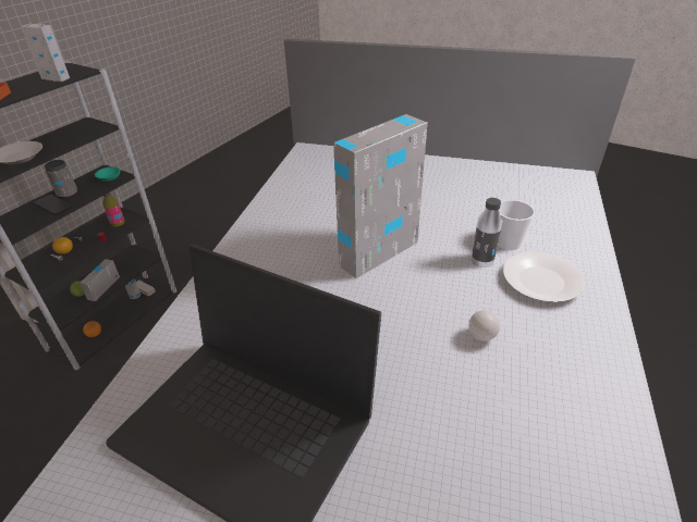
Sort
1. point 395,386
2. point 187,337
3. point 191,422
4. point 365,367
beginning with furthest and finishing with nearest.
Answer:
point 187,337 → point 395,386 → point 191,422 → point 365,367

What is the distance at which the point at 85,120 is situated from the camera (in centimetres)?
197.1

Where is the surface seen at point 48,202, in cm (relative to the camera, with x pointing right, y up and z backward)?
(-113.6, 22.1, -187.8)

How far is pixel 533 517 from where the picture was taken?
2.220ft

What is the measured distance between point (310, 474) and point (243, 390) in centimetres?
19.2

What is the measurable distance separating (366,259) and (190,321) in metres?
0.38

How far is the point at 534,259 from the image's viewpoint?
3.586ft

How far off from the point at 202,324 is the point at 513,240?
2.272 feet

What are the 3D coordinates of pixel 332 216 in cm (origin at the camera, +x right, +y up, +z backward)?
(-4.0, 11.2, -126.4)

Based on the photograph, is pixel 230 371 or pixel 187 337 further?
pixel 187 337

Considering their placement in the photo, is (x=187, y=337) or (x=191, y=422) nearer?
(x=191, y=422)

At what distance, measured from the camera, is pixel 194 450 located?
0.75 metres

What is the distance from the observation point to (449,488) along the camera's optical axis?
71.0 centimetres

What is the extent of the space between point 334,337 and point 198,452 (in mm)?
271

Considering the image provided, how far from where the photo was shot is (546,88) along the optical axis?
1315mm

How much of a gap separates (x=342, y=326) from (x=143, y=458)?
1.184 ft

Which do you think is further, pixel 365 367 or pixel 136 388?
pixel 136 388

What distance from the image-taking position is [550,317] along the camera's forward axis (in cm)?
97.1

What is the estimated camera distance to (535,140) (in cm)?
140.7

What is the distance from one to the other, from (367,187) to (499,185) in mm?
564

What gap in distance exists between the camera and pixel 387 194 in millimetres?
1005

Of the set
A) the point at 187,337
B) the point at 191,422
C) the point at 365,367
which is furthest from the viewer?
the point at 187,337

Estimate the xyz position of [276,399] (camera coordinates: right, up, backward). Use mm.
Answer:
(-120, -230, -820)
